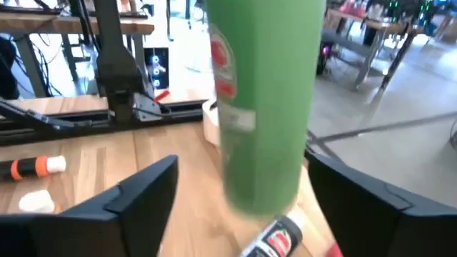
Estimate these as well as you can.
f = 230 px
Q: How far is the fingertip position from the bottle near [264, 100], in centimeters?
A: From the fingertips, the distance to the bottle near [264, 100] comes to 3.6 cm.
